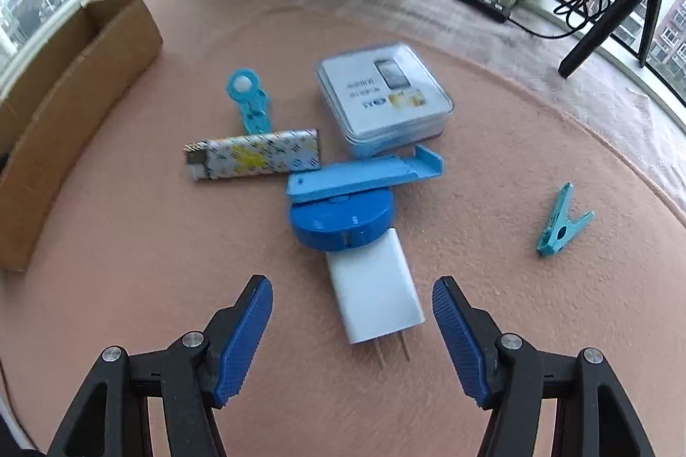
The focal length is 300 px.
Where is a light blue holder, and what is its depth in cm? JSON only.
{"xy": [365, 177], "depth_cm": 14.6}
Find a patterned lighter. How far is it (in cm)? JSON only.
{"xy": [253, 160], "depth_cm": 16.1}
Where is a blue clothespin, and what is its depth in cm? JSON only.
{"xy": [561, 223], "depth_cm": 15.1}
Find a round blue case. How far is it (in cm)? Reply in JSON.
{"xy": [343, 223], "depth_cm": 12.7}
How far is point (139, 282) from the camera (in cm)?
14.4
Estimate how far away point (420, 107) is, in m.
0.163
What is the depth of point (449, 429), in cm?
12.0
